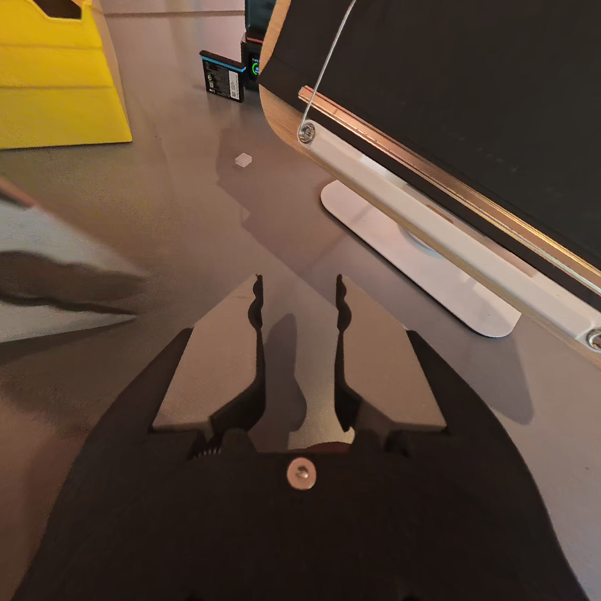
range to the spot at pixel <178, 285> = 19.7 cm
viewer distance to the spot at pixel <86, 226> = 20.9 cm
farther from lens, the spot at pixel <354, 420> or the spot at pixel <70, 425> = the spot at pixel <70, 425>
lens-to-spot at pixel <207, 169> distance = 26.8 cm
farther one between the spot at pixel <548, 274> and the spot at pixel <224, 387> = the spot at pixel <548, 274>
